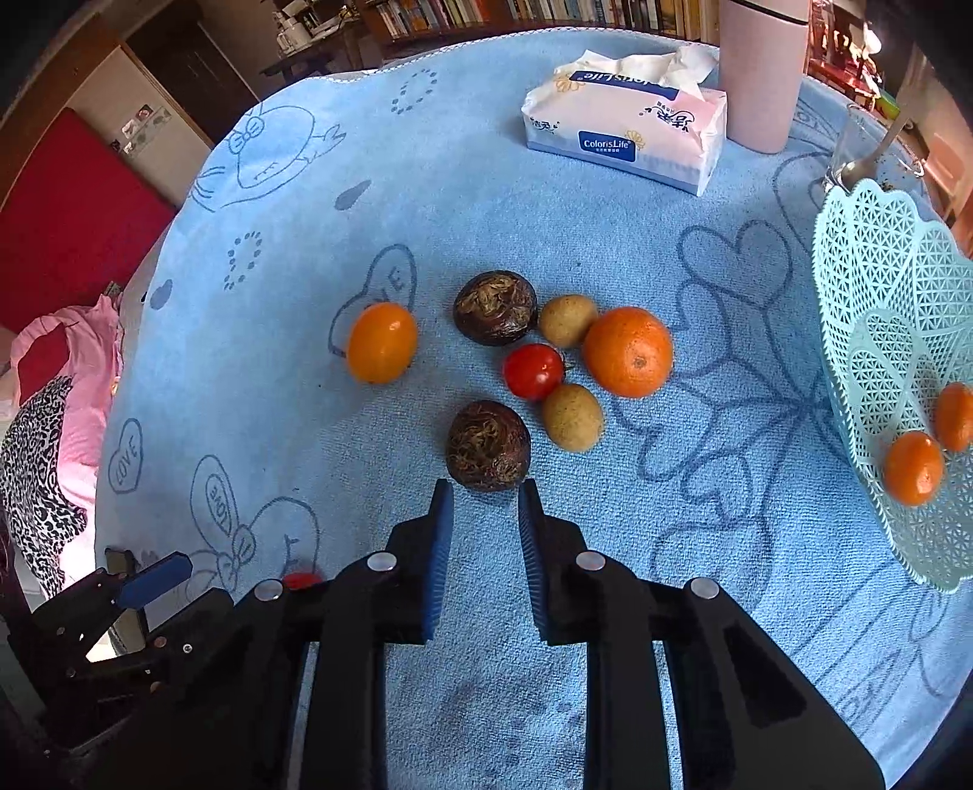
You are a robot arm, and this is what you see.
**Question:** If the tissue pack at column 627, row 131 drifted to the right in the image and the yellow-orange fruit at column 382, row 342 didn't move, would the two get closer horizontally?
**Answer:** no

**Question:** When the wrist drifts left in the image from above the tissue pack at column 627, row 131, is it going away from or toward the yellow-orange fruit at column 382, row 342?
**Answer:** toward

